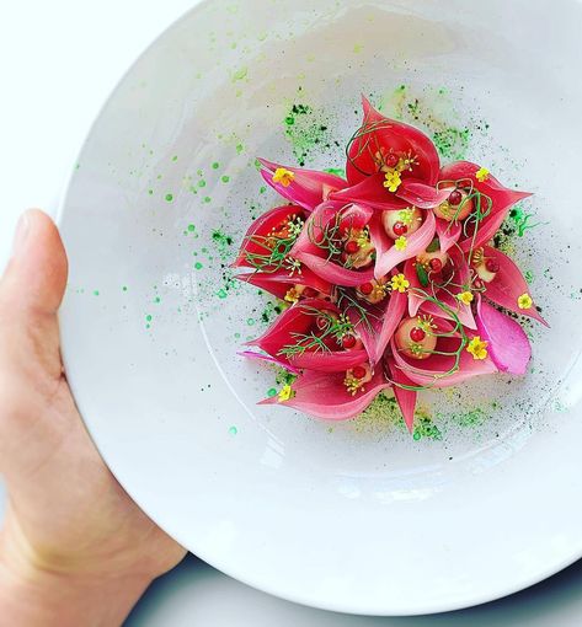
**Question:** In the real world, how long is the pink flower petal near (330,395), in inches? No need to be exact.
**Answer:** 2 in

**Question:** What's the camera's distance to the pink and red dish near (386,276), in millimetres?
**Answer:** 469 mm

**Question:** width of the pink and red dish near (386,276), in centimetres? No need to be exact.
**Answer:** 12 cm

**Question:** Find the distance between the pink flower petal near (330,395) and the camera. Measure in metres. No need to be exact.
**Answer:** 0.48 m

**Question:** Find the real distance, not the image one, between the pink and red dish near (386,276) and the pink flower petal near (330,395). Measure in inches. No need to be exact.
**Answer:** 2 in

